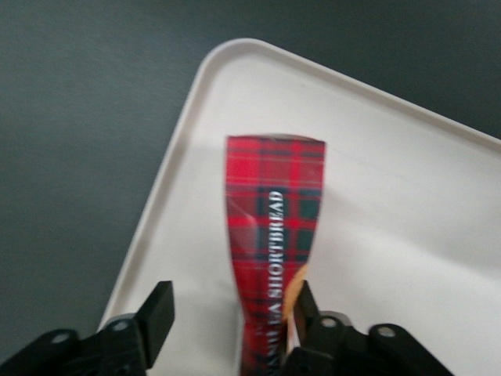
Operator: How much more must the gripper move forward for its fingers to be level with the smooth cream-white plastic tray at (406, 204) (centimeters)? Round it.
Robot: 7 centimeters in the pointing direction.
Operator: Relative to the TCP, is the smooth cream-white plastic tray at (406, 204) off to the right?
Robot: Yes
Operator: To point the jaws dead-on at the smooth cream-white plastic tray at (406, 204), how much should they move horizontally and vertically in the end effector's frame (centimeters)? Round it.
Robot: Go 13 centimeters right and 3 centimeters up.
